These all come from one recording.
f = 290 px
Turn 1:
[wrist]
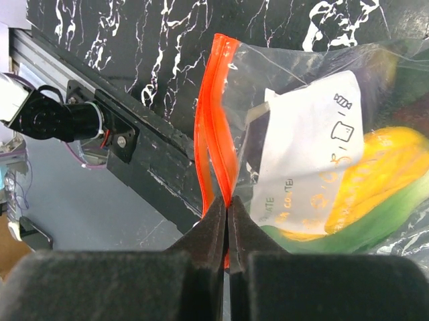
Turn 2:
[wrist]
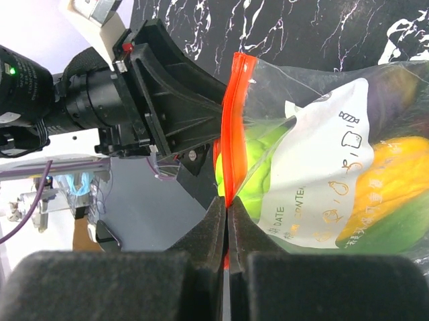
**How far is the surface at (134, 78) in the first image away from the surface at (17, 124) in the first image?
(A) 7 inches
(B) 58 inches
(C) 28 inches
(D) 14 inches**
A

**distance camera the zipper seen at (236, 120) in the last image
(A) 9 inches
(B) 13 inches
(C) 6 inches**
C

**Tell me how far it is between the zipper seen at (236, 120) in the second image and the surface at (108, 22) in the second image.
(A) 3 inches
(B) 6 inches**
B

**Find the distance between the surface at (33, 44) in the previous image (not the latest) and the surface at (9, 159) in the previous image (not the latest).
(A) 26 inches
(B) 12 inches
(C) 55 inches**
B

